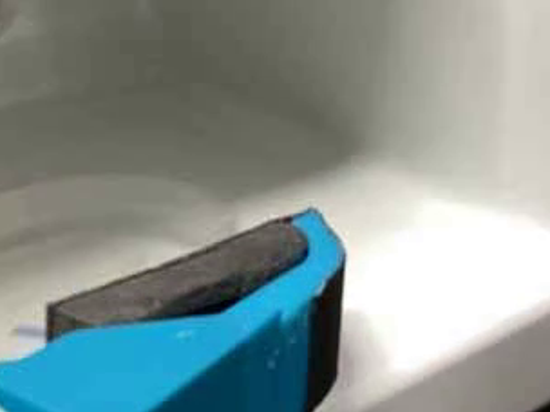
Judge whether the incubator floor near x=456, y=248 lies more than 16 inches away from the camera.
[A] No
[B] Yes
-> A
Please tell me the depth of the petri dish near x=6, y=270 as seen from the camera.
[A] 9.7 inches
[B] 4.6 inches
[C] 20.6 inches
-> A
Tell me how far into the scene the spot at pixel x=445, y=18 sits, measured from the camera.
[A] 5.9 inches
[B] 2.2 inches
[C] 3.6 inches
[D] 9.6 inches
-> D
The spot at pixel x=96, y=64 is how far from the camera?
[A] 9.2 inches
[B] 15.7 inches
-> B
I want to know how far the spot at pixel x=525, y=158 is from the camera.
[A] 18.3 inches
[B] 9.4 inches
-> B
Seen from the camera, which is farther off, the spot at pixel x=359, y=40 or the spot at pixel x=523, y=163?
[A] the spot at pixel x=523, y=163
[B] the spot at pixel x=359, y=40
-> B
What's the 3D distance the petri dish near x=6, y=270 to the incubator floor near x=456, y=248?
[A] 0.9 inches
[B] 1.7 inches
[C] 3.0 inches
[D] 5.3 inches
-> D
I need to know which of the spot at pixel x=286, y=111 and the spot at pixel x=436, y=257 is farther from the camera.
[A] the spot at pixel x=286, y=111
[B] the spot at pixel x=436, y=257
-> A
